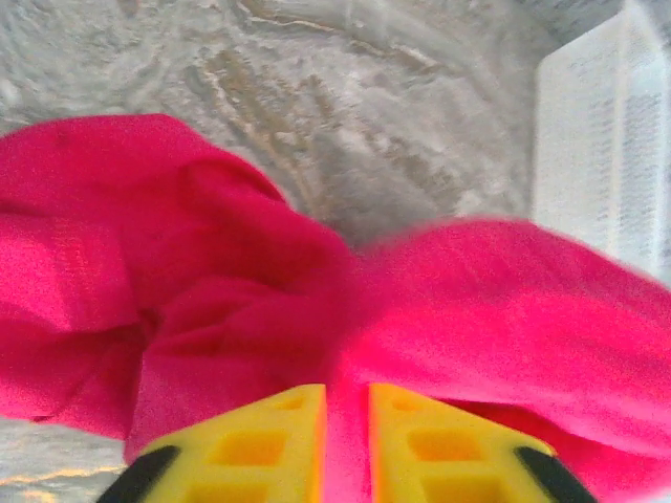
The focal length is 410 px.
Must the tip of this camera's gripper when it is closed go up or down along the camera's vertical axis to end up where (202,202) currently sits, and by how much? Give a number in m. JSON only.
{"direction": "up", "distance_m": 0.059}

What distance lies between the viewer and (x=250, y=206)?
0.676 ft

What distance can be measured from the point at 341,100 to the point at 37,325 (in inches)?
9.00

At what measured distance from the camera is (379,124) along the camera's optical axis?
0.326m

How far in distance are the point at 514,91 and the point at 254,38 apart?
1.171 feet

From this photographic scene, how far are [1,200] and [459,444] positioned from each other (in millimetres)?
183

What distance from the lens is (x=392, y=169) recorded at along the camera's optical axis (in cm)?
34.0

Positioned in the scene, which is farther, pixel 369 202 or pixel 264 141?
pixel 369 202

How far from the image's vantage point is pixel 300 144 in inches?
10.79

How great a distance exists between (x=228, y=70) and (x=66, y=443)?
20.9 centimetres

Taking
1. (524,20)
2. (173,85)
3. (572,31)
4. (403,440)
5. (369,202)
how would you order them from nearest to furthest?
(403,440)
(173,85)
(369,202)
(524,20)
(572,31)

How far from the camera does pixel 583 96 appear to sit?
1.526ft

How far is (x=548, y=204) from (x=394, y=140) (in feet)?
0.893

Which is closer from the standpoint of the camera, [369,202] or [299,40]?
[299,40]

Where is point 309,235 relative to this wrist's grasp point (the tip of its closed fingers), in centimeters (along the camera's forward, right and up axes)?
(12.3, -1.7, 4.4)

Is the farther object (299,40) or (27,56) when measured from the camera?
(299,40)

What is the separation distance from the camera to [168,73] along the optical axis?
21.3 centimetres

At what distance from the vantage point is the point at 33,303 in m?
0.157

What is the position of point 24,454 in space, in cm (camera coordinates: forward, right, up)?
(17.9, -13.9, -8.9)

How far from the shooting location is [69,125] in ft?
0.583

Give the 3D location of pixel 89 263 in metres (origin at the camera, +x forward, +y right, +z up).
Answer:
(0.169, -0.104, -0.005)

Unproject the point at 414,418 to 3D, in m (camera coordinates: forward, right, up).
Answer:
(0.073, 0.013, -0.030)

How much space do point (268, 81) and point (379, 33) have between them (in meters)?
0.119

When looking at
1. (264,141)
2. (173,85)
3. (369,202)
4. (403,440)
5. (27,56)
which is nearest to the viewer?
(403,440)

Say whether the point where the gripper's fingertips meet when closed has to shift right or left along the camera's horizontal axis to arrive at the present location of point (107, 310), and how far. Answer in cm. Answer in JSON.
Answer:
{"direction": "left", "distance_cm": 10.2}

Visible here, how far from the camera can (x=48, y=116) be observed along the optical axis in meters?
0.179

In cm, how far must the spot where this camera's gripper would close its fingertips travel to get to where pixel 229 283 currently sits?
12.3
